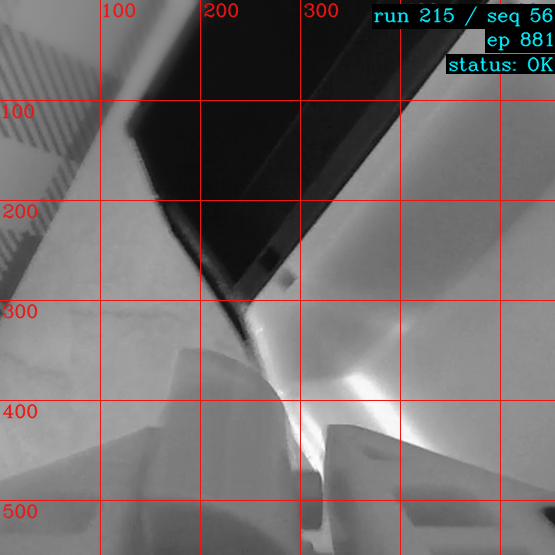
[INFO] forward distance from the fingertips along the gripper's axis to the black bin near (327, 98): 20.6 cm
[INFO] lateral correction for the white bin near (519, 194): Right
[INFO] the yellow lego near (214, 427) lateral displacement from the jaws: 0.5 cm left
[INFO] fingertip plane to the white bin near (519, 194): 10.7 cm
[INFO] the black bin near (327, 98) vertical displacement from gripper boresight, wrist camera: 2.2 cm up
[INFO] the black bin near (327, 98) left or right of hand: Right
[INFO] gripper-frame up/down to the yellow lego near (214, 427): 1.7 cm up
